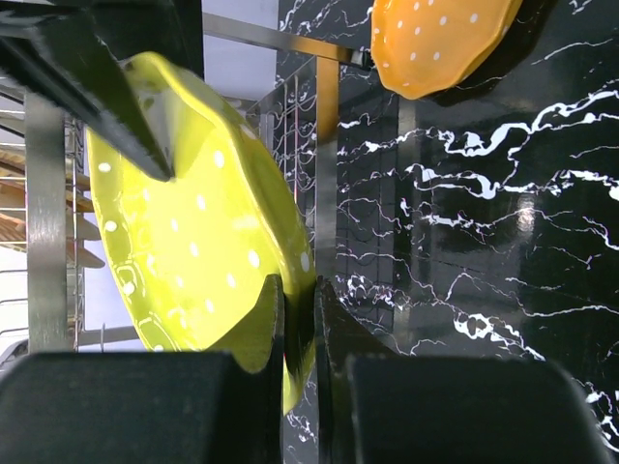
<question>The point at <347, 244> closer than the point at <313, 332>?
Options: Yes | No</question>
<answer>No</answer>
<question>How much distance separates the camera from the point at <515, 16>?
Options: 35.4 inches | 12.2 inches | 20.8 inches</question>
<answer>12.2 inches</answer>
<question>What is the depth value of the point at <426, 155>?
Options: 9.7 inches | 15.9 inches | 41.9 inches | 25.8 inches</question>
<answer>15.9 inches</answer>
